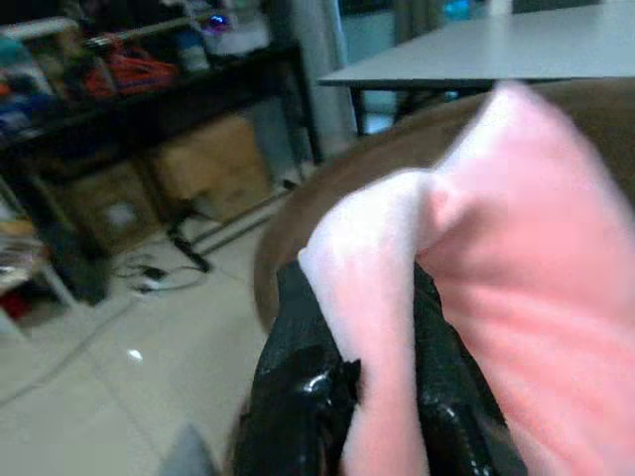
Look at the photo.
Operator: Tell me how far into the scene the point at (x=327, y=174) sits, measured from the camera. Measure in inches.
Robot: Roughly 26.9 in.
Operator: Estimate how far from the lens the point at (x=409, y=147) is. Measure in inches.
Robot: Its depth is about 25.8 in.
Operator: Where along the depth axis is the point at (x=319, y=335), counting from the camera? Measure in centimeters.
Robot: It's 6.2 cm away.
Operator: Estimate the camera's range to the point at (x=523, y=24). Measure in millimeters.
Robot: About 947 mm from the camera.
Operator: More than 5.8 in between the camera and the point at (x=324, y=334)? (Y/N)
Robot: N.
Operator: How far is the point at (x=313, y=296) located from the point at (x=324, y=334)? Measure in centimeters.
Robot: My estimate is 0.8 cm.
